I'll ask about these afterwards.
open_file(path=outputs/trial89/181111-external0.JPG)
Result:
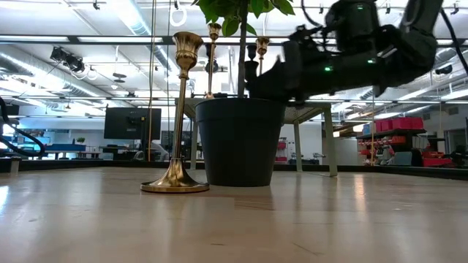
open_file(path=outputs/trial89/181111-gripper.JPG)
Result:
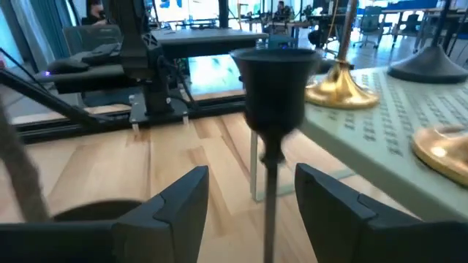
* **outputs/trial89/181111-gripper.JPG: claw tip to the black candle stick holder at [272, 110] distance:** 3.7 cm
